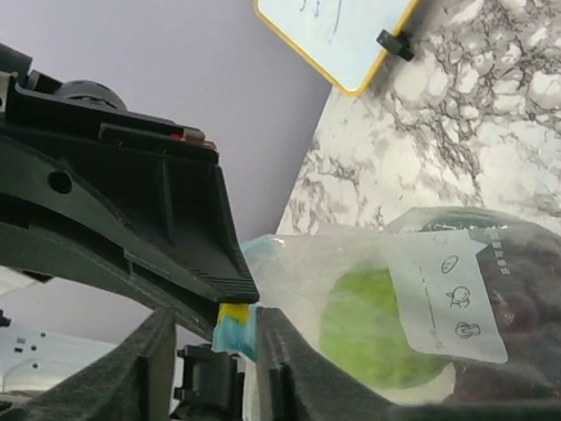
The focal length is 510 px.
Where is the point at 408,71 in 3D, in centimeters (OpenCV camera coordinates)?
(13.2, -14.4, 55.0)

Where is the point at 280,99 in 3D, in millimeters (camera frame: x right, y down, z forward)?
(-2, -160, 751)

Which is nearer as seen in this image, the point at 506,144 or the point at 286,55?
the point at 506,144

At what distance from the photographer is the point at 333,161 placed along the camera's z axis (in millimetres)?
665

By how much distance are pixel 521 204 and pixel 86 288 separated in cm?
64.9

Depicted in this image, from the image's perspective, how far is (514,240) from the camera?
0.844 feet

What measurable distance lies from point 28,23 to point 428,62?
48.9 cm

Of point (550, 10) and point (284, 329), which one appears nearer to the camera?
point (284, 329)

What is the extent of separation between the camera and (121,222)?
168mm

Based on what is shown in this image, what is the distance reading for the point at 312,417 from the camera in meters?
0.067

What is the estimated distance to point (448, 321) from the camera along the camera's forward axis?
0.808 ft

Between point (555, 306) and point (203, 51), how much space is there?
1.897ft

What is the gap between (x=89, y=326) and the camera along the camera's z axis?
81.0cm

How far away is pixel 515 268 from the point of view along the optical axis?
25.0cm

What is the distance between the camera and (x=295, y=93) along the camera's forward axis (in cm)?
75.2

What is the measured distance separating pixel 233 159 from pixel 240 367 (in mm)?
323

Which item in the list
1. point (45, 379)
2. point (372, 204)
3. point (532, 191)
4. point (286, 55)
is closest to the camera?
point (532, 191)

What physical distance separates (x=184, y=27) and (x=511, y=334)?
0.587 metres

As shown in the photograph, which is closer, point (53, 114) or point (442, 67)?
point (53, 114)

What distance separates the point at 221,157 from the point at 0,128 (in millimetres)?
591

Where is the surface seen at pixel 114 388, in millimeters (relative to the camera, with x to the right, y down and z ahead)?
(-28, 30, 81)

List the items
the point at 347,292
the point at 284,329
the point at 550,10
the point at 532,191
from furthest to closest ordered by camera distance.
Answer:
the point at 550,10 > the point at 532,191 > the point at 347,292 > the point at 284,329

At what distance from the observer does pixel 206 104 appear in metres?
0.730
